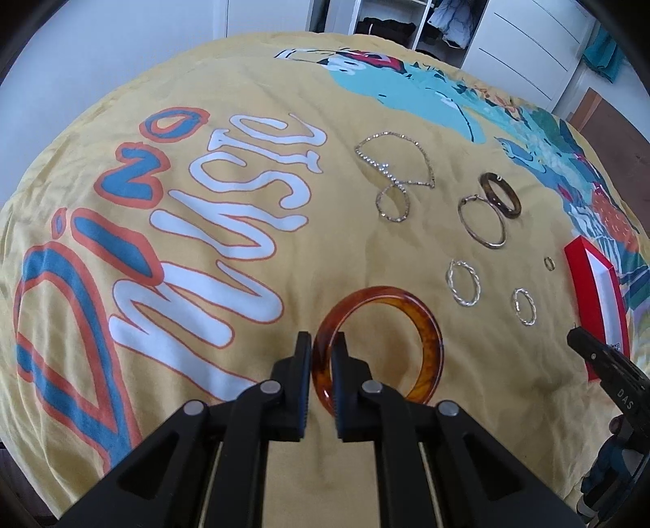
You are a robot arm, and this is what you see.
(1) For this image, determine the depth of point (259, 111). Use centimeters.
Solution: 24.6 centimeters
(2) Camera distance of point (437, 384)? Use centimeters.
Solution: 11.3 centimeters
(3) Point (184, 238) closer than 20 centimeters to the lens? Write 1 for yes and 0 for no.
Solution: 1
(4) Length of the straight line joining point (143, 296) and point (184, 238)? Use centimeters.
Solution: 4.8 centimeters
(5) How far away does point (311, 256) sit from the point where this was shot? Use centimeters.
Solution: 16.5 centimeters
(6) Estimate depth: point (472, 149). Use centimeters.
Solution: 29.8 centimeters
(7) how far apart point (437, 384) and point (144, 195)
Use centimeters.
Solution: 25.0 centimeters
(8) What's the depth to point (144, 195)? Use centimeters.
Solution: 16.4 centimeters
